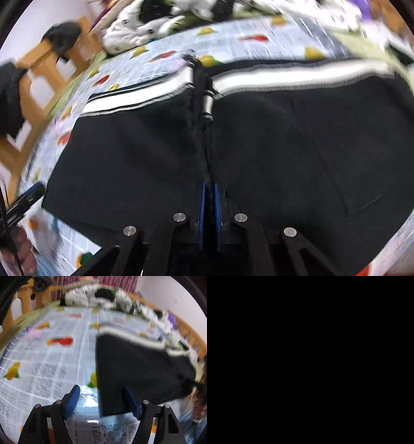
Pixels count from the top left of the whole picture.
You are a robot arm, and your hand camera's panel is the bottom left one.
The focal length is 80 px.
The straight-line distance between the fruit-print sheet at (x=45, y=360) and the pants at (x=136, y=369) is 8.1 inches.
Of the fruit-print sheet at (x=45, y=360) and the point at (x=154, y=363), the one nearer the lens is the fruit-print sheet at (x=45, y=360).
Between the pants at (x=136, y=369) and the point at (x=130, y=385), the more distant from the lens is the pants at (x=136, y=369).
